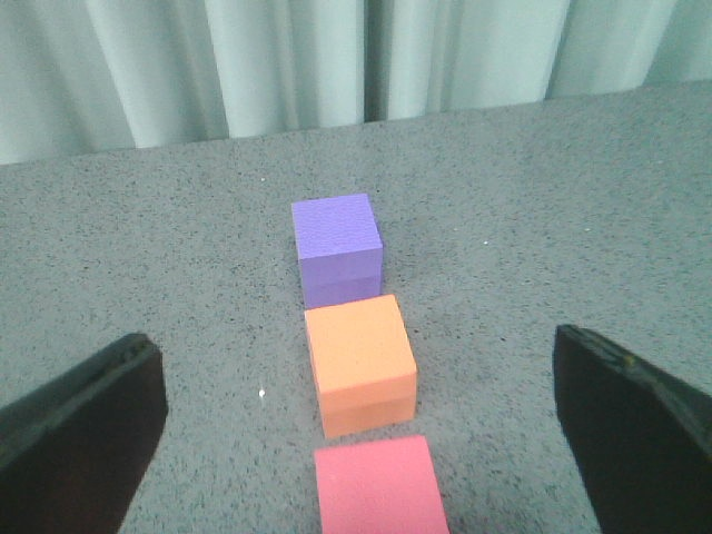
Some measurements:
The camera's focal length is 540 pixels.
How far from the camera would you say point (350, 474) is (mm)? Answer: 276mm
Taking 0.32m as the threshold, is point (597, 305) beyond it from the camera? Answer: yes
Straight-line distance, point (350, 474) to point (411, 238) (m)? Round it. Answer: 0.24m
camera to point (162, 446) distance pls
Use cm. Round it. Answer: 35cm
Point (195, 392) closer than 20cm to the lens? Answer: no
